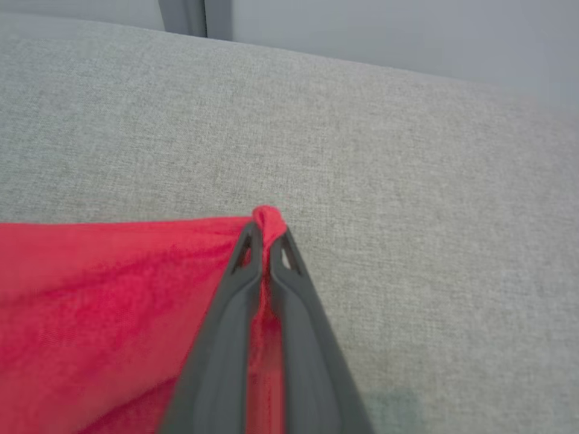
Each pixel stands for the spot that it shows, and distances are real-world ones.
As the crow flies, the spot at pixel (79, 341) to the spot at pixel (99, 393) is 2.1 cm.
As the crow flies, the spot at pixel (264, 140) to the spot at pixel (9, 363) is 15.0 cm.
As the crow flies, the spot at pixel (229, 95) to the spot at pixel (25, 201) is 12.2 cm.
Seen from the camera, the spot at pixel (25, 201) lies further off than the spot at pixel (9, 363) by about 3.2 cm.
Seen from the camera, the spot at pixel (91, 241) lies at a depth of 11.9 cm.
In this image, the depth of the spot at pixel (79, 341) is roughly 10.7 cm.
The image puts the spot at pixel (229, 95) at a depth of 17.8 cm.
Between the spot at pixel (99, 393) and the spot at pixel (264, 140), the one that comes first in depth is the spot at pixel (99, 393).
